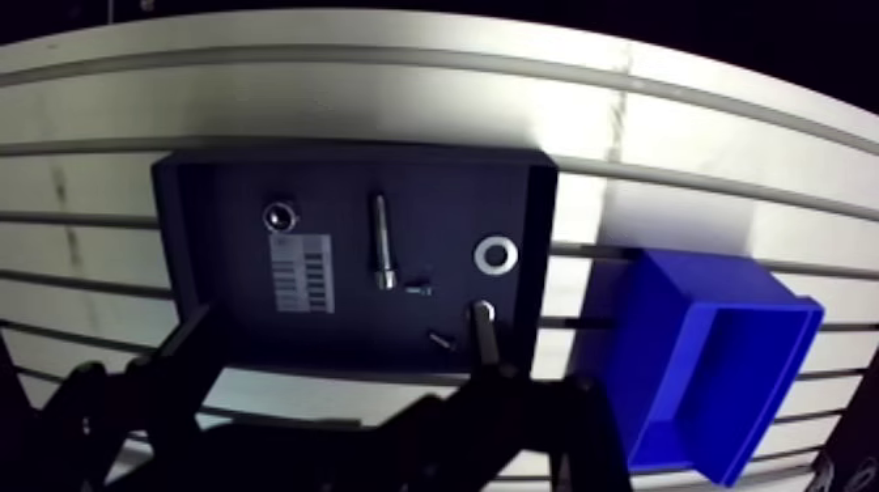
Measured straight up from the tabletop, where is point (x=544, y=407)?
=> It's 16.7cm up.
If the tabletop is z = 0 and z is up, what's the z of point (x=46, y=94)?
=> Its height is 0.0cm.
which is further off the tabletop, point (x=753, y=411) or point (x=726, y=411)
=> It's point (x=753, y=411).
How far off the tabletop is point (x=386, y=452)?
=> Its height is 19.4cm.
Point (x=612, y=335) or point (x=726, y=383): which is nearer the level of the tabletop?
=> Point (x=612, y=335) is lower.
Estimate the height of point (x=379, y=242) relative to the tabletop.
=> Its height is 1.7cm.
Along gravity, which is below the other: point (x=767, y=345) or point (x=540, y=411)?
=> It's point (x=767, y=345).
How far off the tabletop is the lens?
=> It's 26.0cm up.
